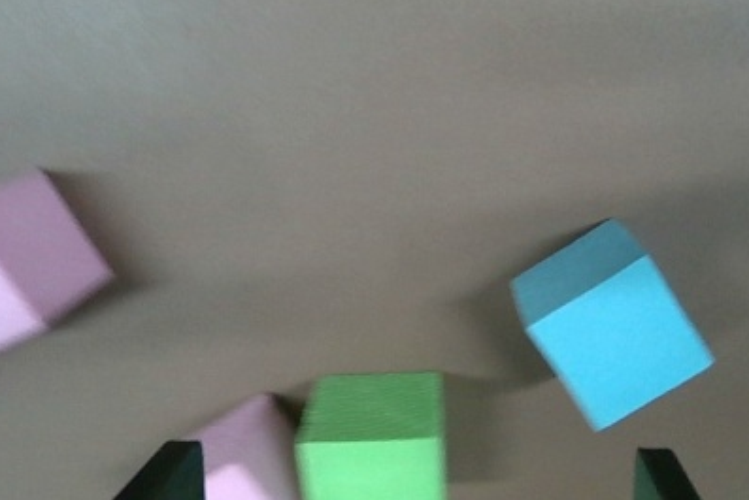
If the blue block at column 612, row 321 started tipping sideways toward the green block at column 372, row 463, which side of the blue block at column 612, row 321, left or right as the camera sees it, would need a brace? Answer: left
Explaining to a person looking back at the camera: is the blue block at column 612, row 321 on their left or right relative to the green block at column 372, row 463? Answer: left
